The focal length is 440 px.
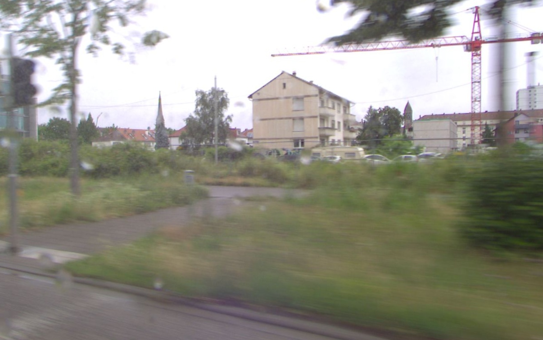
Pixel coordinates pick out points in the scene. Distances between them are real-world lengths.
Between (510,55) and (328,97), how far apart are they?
59.0m

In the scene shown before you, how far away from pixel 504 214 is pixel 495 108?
160 cm

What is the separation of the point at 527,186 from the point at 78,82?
1128 centimetres

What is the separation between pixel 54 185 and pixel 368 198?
11545 millimetres

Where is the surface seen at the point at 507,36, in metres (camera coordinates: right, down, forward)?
(3.64, -2.01, 7.33)

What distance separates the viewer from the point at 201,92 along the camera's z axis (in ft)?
225

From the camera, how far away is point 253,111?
64972 millimetres

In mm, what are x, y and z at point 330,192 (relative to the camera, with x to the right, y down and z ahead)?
(1630, 603, 12822)

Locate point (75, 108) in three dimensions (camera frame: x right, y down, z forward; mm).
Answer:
(-5355, -1606, 11507)

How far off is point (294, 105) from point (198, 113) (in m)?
15.6

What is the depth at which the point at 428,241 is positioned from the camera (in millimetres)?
7678

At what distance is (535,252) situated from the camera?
6724 mm

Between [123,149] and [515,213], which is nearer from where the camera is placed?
[515,213]

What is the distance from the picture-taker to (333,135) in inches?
2563

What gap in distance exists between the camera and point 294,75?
67.7m

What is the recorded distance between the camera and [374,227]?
9120 mm

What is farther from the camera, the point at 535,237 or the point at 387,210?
the point at 387,210

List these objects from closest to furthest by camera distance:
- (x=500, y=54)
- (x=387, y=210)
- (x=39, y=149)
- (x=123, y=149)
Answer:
(x=500, y=54) < (x=387, y=210) < (x=123, y=149) < (x=39, y=149)

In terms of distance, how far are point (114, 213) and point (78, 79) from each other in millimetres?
4293

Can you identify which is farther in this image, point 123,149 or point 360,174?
point 123,149

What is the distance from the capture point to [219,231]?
25.0 ft

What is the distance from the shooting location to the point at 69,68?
11.7m

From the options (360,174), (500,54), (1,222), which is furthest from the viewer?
(360,174)
